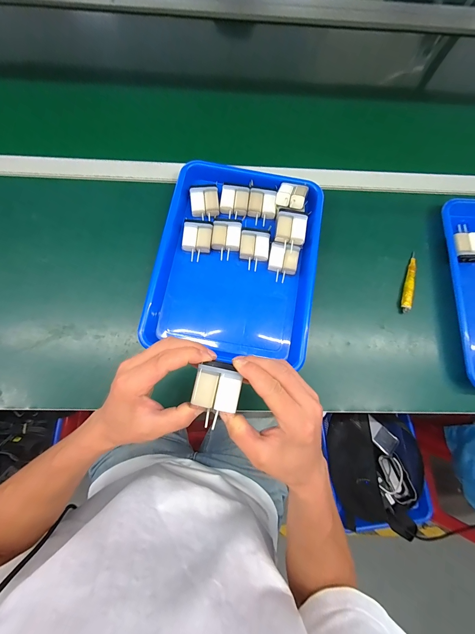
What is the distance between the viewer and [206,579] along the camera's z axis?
10.19 inches

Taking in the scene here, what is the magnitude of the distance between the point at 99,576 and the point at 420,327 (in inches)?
21.02

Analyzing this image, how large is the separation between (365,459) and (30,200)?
35.40 inches

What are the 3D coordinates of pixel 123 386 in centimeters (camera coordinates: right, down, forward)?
(-10.6, 6.4, 24.0)

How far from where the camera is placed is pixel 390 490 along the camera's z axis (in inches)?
25.16

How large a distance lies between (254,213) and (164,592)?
487mm

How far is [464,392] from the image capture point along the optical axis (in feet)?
1.375

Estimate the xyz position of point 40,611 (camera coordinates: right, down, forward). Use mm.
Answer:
(-155, 231, 202)

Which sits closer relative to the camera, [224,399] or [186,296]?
[224,399]

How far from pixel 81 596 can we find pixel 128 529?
0.079m

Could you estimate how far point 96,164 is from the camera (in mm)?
471

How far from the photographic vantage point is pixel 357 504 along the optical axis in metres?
0.638

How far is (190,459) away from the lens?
0.495 metres

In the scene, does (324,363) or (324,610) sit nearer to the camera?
(324,610)

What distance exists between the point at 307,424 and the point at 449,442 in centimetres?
92.5

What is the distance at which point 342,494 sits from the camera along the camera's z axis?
653 mm

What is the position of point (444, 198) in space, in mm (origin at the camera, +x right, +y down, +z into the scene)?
(386, -221, 483)

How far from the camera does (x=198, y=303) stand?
418 millimetres

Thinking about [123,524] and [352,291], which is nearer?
[123,524]

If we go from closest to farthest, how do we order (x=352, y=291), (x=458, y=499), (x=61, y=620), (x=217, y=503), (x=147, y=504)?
(x=61, y=620), (x=147, y=504), (x=217, y=503), (x=352, y=291), (x=458, y=499)

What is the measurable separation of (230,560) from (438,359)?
0.423m

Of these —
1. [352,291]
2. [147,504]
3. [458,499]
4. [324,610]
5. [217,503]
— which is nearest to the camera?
[324,610]

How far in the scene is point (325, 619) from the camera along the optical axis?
269 mm
